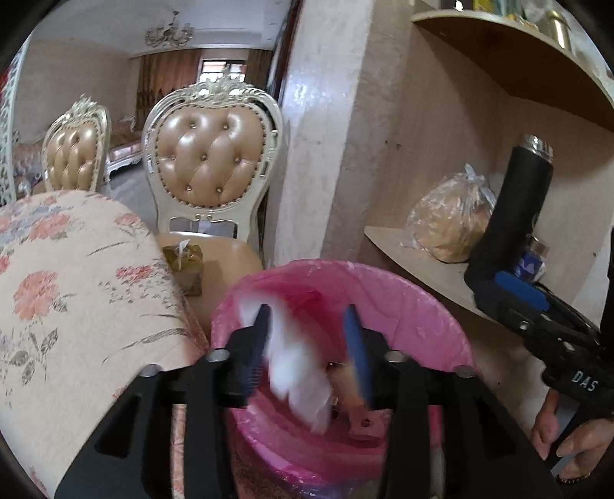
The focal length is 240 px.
The surface at (354, 78) has a depth from the camera of 28 cm.
Measured from the camera, the surface at (409, 136) is 30 cm away.
Relative to the surface at (416, 241), the surface at (300, 212) is further back by 24 cm.
Depth comparison of the surface at (411, 341) and the surface at (178, 137): the farther is the surface at (178, 137).
